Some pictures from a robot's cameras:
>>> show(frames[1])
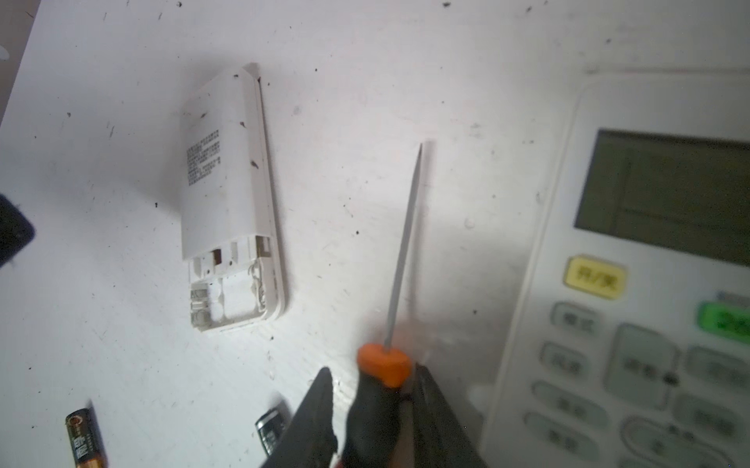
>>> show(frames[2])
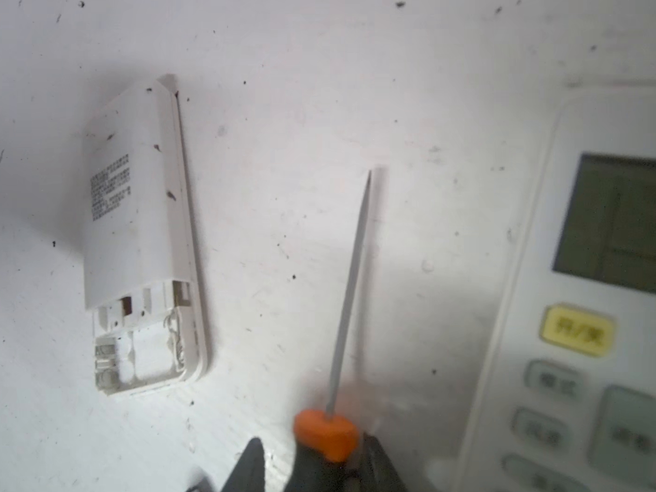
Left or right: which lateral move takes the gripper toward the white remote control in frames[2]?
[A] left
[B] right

[A] left

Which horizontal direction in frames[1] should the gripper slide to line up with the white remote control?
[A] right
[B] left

[B] left

